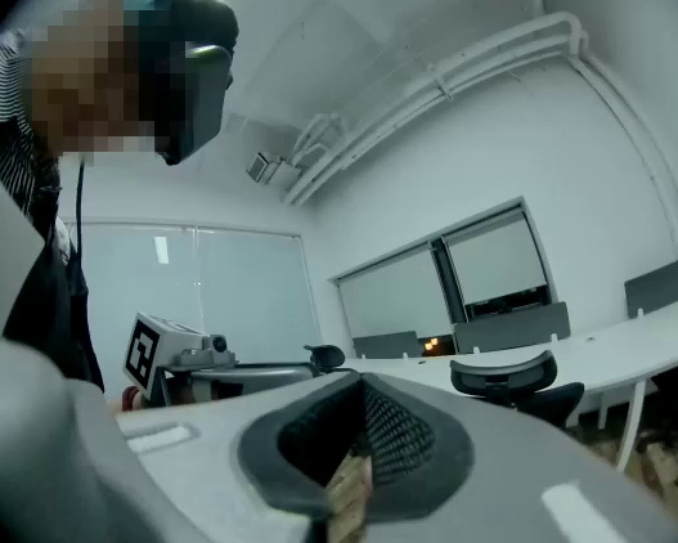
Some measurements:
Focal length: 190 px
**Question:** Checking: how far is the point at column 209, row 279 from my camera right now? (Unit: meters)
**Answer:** 1.652 m

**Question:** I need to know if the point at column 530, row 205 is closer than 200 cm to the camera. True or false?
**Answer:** true

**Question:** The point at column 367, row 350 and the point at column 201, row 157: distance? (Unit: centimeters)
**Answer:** 291.1 cm

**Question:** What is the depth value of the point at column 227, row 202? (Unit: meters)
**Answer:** 1.959 m

